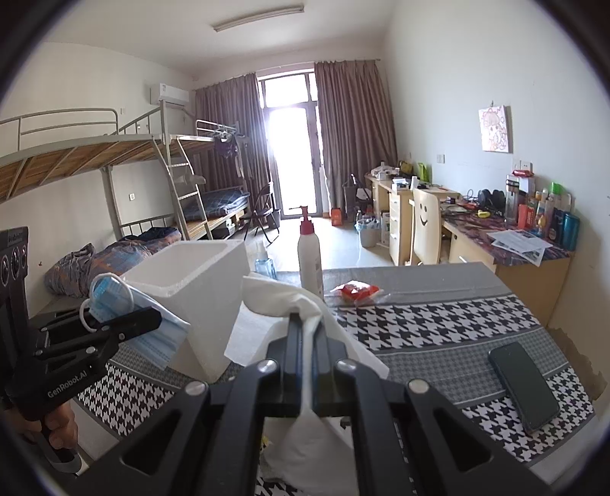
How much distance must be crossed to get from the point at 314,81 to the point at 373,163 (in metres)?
1.737

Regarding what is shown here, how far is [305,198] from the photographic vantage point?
3.918 metres

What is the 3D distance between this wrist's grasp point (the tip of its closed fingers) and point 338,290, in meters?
0.372

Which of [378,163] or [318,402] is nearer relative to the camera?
[318,402]

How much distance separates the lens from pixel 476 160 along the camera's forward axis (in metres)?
1.227

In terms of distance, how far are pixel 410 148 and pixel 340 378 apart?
10.752ft

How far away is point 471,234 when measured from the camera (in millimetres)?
726

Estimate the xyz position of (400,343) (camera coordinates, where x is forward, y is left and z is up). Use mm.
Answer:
(332, -150, -132)

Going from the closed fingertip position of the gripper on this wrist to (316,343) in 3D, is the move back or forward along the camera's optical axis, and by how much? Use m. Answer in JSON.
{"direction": "back", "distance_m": 0.038}

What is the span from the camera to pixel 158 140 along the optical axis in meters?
1.524

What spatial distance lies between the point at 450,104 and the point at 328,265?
195.3 cm

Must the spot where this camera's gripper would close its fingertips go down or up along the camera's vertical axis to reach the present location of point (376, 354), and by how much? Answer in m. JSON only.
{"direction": "down", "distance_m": 0.106}

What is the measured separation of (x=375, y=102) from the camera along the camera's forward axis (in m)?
2.976

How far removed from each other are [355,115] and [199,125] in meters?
2.334

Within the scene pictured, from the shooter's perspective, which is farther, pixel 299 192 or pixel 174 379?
pixel 299 192

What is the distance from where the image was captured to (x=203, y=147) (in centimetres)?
280.8

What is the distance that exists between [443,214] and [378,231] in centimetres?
163.2

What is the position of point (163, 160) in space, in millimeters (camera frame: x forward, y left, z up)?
(1520, 1154, 808)

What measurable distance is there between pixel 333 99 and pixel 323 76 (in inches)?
17.39

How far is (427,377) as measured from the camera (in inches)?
10.35

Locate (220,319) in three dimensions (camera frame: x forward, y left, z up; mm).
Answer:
(307, 119, -84)

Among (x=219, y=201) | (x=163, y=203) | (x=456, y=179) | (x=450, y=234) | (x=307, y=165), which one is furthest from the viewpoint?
(x=307, y=165)

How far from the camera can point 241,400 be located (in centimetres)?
6.1

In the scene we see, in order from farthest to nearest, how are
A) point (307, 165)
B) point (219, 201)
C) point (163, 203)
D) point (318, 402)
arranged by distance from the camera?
point (307, 165) > point (219, 201) > point (163, 203) > point (318, 402)

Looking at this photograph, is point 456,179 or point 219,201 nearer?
point 456,179

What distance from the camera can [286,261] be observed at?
8.237 feet

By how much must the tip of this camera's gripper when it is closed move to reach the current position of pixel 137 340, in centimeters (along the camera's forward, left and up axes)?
(1.4, 13.6, -2.8)
